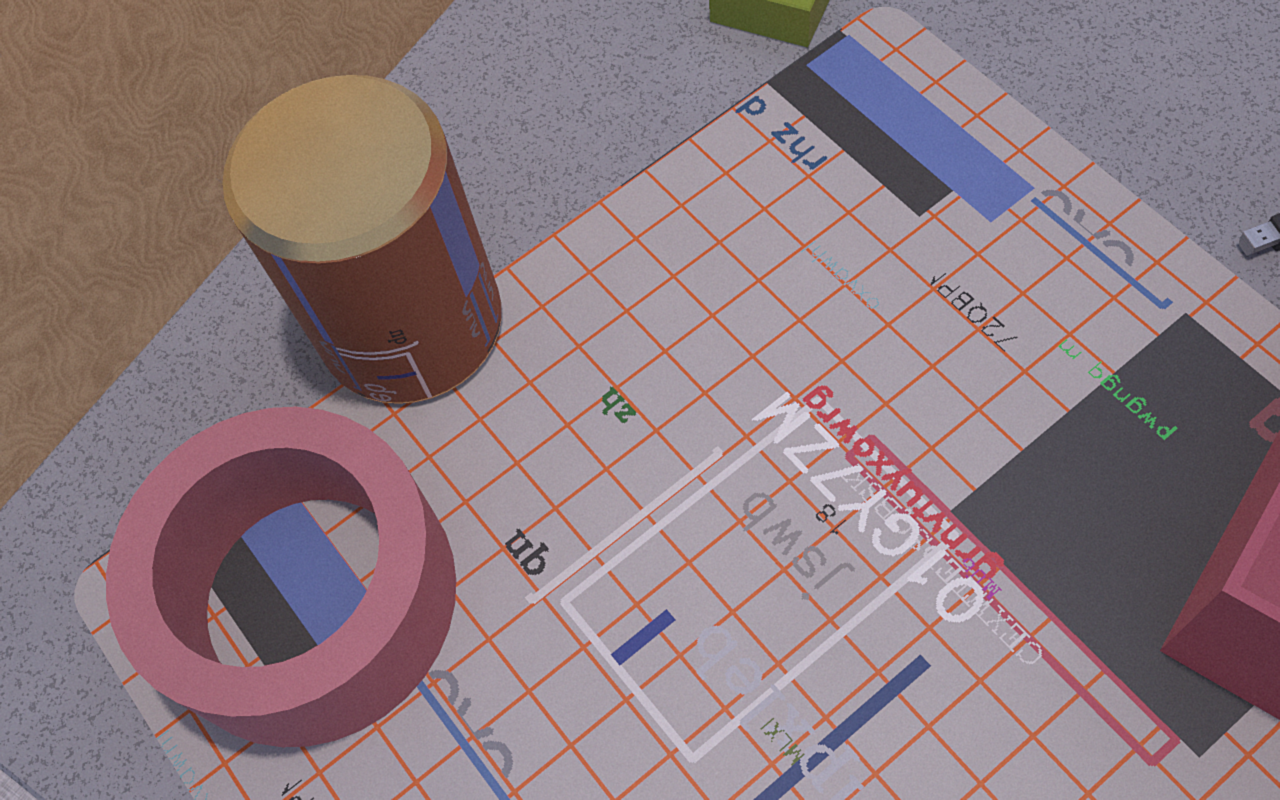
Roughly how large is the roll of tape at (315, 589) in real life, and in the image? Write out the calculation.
Real span: about 11.6 cm
Edges: (139, 487), (434, 659)
Span in the image = sqrt((434 - 139)^2 + (659 - 487)^2) = 341 px
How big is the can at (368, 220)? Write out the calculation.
Real span: about 12.4 cm
Edges: (285, 92), (468, 376)
Span in the image = sqrt((468 - 285)^2 + (376 - 92)^2) = 338 px
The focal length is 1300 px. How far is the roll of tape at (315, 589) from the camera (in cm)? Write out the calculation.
Distance from the camera = focal length * real span / span in the image = 1300 * 11.6 / 341 = 44.2 cm
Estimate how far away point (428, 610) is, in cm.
43.6
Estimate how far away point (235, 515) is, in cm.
47.4
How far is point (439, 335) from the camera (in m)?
0.467
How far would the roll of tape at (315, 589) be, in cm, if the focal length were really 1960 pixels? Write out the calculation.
Distance from the camera = focal length * real span / span in the image = 1960 * 11.6 / 341 = 66.7 cm
